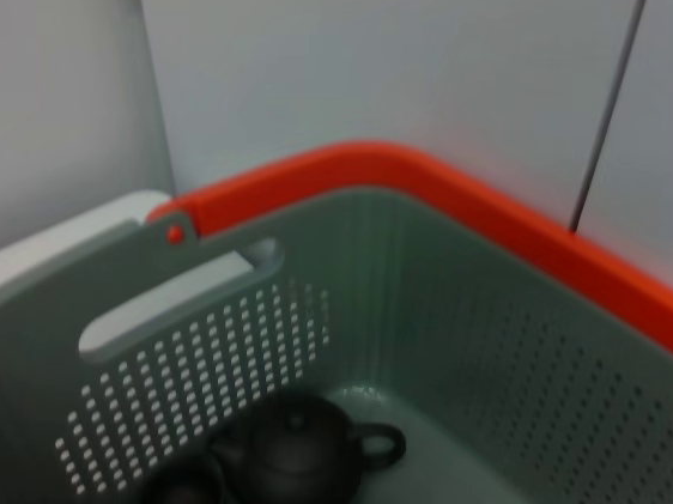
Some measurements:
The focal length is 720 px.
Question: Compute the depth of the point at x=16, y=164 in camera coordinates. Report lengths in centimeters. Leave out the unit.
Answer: 62.0

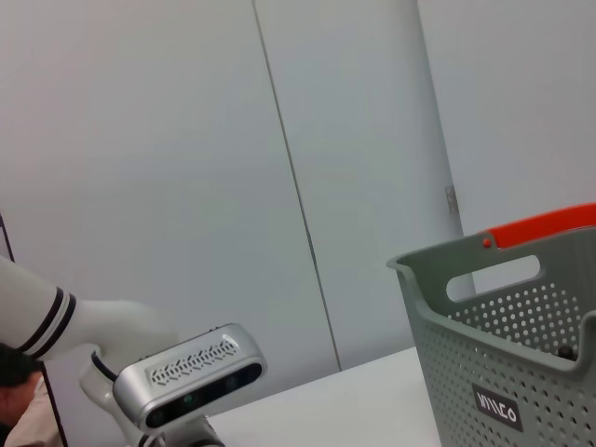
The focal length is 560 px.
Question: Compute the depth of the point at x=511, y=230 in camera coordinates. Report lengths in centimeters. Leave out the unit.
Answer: 60.7

